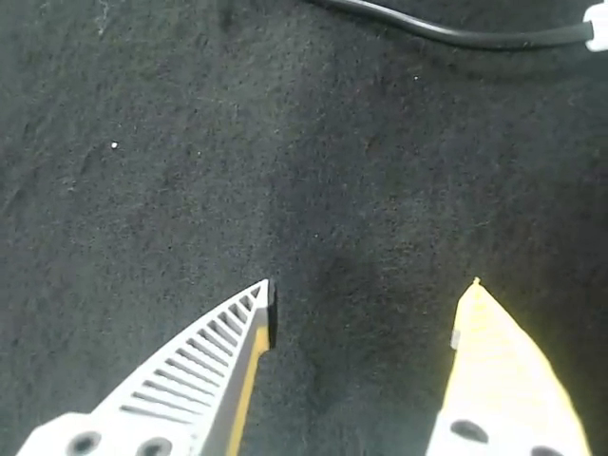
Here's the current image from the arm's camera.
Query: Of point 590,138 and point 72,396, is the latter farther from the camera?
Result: Yes.
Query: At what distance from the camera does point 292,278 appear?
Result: Approx. 14.9 cm.
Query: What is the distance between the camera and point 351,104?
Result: Approx. 14.6 cm.
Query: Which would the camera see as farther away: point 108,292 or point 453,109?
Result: Point 108,292.
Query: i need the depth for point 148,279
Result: Approx. 16.4 cm.
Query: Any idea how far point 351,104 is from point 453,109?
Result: Approx. 3.3 cm.
